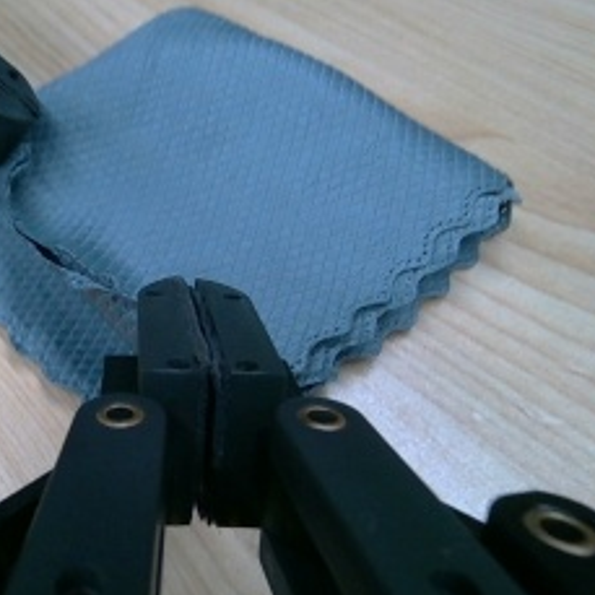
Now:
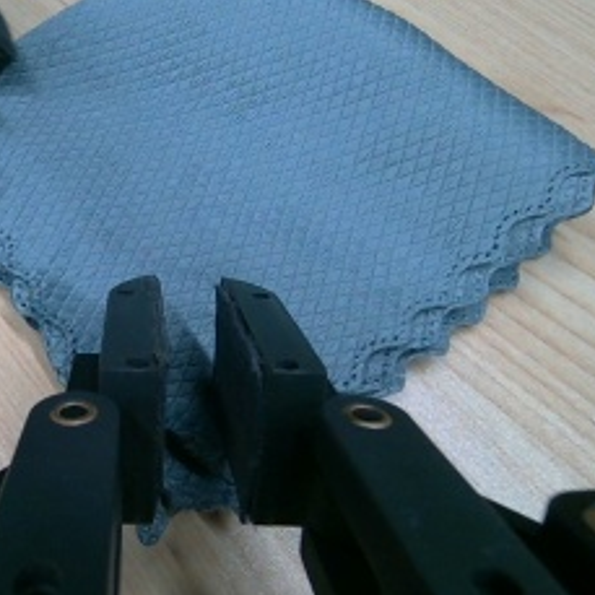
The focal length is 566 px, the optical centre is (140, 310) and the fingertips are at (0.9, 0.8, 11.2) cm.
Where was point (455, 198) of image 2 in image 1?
[389, 214]
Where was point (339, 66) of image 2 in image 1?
[287, 110]
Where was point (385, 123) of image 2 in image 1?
[327, 155]
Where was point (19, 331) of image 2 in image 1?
[13, 362]
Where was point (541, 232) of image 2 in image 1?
[459, 243]
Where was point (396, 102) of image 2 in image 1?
[335, 137]
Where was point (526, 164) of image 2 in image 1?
[445, 185]
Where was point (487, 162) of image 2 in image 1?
[413, 183]
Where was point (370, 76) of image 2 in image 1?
[313, 117]
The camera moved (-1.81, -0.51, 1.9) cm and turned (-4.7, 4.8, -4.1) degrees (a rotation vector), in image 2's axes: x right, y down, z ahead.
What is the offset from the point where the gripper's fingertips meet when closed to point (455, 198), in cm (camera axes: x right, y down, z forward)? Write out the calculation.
In image 1: (389, 214)
Lens distortion: small
Without the rotation = (389, 214) rotated by (4.7, -4.8, 4.1) degrees = (345, 186)
Disparity in x = 345 - 455 = -110 px
Pixels from centre = 345 - 140 = 205 px
Depth = (focal length × move right - pixels from centre × move ahead) / disparity = (566 × (-1.81) - 205 × 1.9) / (-110) = (-1024.46 - 389.5) / (-110) = -1413.96 / (-110) = 12.9 cm
Right of the camera = (x - centre x) × depth / focal length = (455 - 140) × 12.9 / 566 = 7.2 cm
Down from the camera = (y - centre y) × depth / focal length = (198 - 310) × 12.9 / 566 = -2.6 cm
Offset = (right, down, depth) - fingertips = (7.2, -2.6, 12.9) - (0.9, 0.8, 11.2) = (6.3, -3.4, 1.7) cm
Between the fingers? no
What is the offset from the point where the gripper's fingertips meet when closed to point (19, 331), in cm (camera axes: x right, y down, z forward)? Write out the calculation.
In image 1: (13, 362)
Lens distortion: small
Without the rotation = (13, 362) rotated by (4.7, -4.8, 4.1) degrees = (-39, 305)
Disparity in x = -39 - 19 = -58 px
Pixels from centre = -39 - 140 = -179 px
Depth = (focal length × move right - pixels from centre × move ahead) / disparity = (566 × (-1.81) - (-179) × 1.9) / (-58) = (-1024.46 - (-340.1)) / (-58) = -684.36 / (-58) = 11.8 cm
Right of the camera = (x - centre x) × depth / focal length = (19 - 140) × 11.8 / 566 = -2.5 cm
Down from the camera = (y - centre y) × depth / focal length = (331 - 310) × 11.8 / 566 = 0.4 cm
Offset = (right, down, depth) - fingertips = (-2.5, 0.4, 11.8) - (0.9, 0.8, 11.2) = (-3.4, -0.4, 0.6) cm
Between the fingers? maybe
